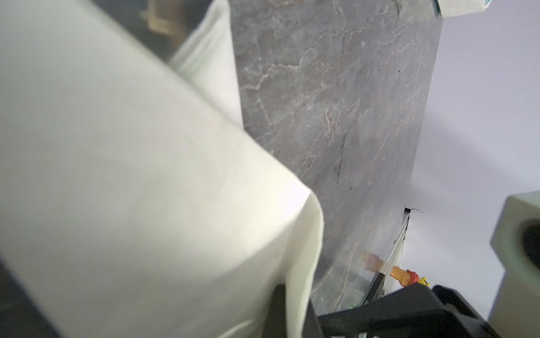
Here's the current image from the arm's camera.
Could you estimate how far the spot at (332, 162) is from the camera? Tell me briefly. It's 15 centimeters away.
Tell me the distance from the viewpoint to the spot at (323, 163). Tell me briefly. It's about 14 centimeters away.
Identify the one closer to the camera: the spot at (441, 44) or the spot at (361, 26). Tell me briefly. The spot at (361, 26) is nearer the lens.
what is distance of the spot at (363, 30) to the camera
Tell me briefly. Approximately 15 centimeters.
